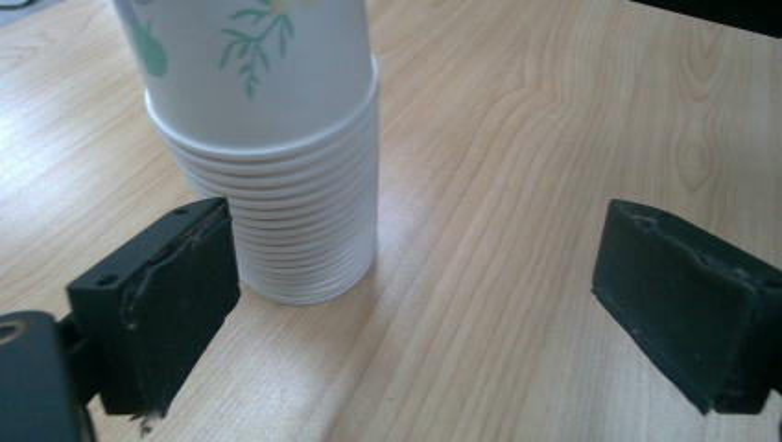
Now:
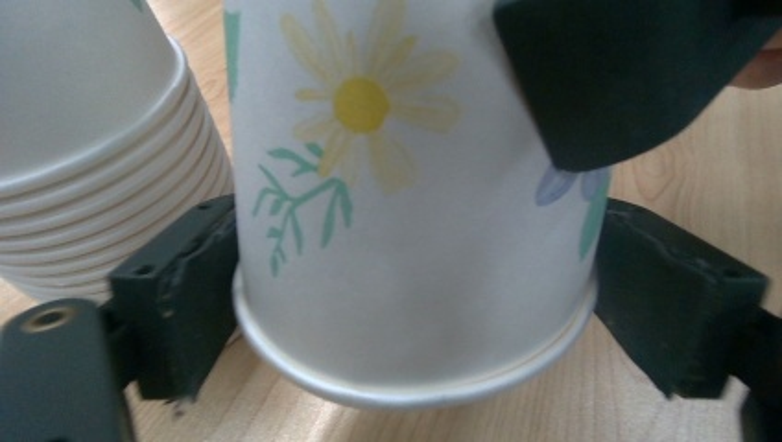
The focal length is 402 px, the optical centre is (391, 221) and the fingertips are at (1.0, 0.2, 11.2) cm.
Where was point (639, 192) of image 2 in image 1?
[682, 183]
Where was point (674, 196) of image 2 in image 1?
[712, 187]
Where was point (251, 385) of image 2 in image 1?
[366, 332]
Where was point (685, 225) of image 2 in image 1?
[722, 221]
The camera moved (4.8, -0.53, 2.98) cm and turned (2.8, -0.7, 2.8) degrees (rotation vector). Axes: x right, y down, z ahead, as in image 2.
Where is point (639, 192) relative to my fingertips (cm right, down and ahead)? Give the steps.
In image 1: (682, 183)
Lens distortion: small
Corrected for the turn = (682, 183) rotated by (-2.8, 0.7, -2.8) degrees = (687, 188)
Shift in x = 687 - 639 = 48 px
Pixels from centre = 687 - 391 = 296 px
Depth = (focal length · move right - pixels from centre · move ahead) / shift = (402 · 4.8 - 296 · 2.98) / 48 = (1929.6 - 882.08) / 48 = 1047.52 / 48 = 21.8 cm
Right of the camera = (x - centre x) · depth / focal length = (639 - 391) · 21.8 / 402 = 13.4 cm
Down from the camera = (y - centre y) · depth / focal length = (192 - 221) · 21.8 / 402 = -1.6 cm
Offset = (right, down, depth) - fingertips = (13.4, -1.6, 21.8) - (1.0, 0.2, 11.2) = (12.4, -1.8, 10.6) cm
Between the fingers? no
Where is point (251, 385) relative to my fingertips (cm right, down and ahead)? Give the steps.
In image 1: (366, 332)
Lens distortion: small
Corrected for the turn = (366, 332) rotated by (-2.8, 0.7, -2.8) degrees = (377, 354)
Shift in x = 377 - 251 = 126 px
Pixels from centre = 377 - 391 = -14 px
Depth = (focal length · move right - pixels from centre · move ahead) / shift = (402 · 4.8 - (-14) · 2.98) / 126 = (1929.6 - (-41.72)) / 126 = 1971.32 / 126 = 15.6 cm
Right of the camera = (x - centre x) · depth / focal length = (251 - 391) · 15.6 / 402 = -5.4 cm
Down from the camera = (y - centre y) · depth / focal length = (385 - 221) · 15.6 / 402 = 6.4 cm
Offset = (right, down, depth) - fingertips = (-5.4, 6.4, 15.6) - (1.0, 0.2, 11.2) = (-6.4, 6.2, 4.4) cm
Between the fingers? no
